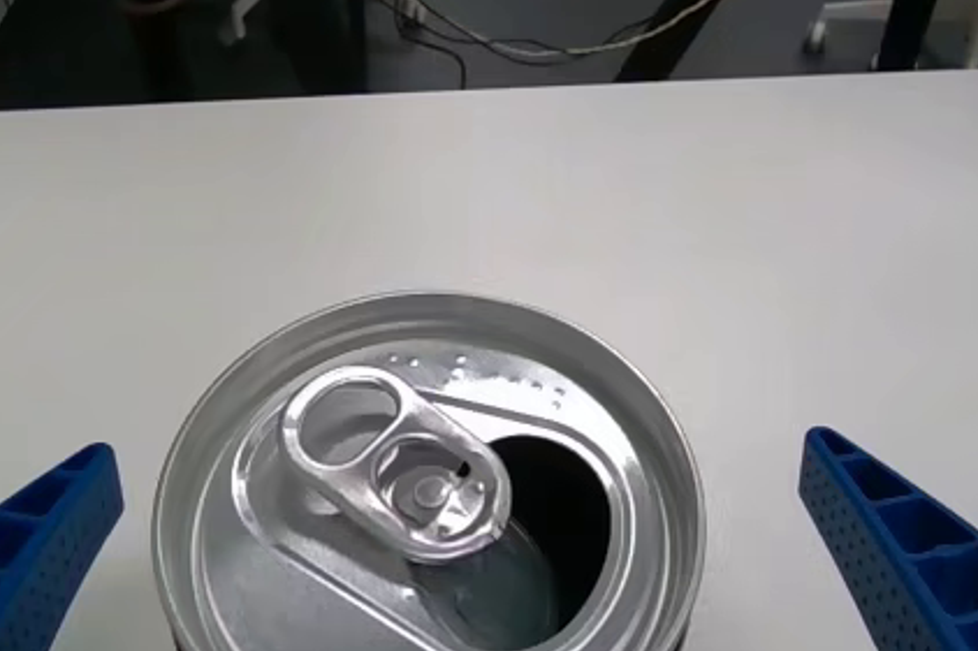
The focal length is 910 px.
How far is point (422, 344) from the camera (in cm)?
10.6
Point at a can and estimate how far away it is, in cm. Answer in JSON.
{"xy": [427, 615], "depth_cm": 8.0}
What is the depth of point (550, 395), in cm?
10.1
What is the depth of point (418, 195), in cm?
29.0
